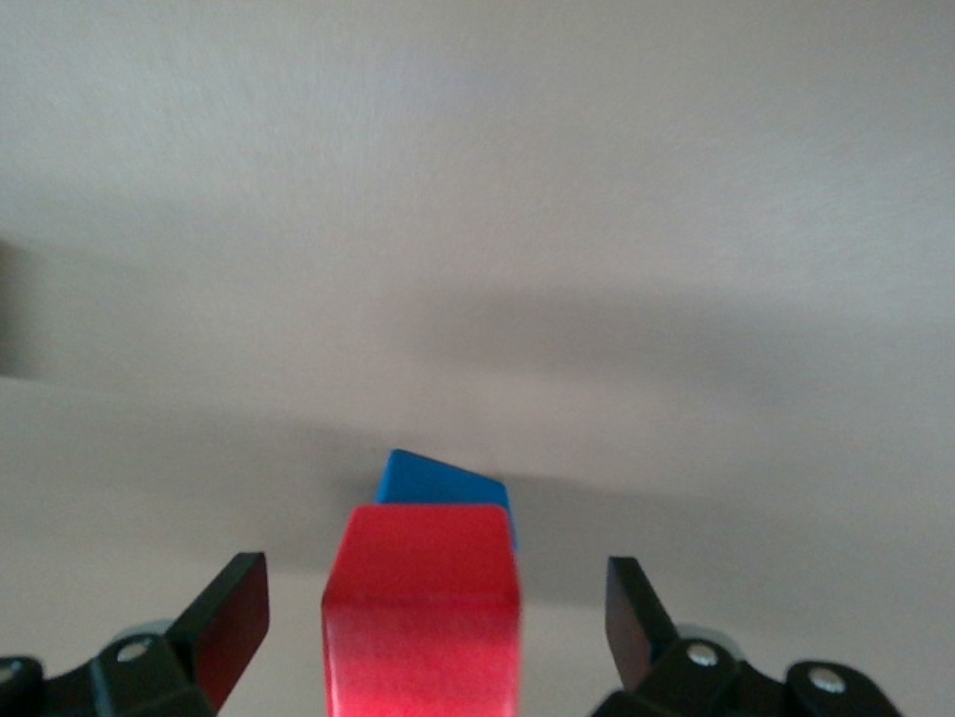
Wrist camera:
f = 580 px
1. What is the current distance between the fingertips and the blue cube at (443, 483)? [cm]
approximately 6.5 cm
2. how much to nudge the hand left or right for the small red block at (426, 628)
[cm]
left 0.4 cm
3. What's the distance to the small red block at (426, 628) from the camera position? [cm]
approximately 15.2 cm
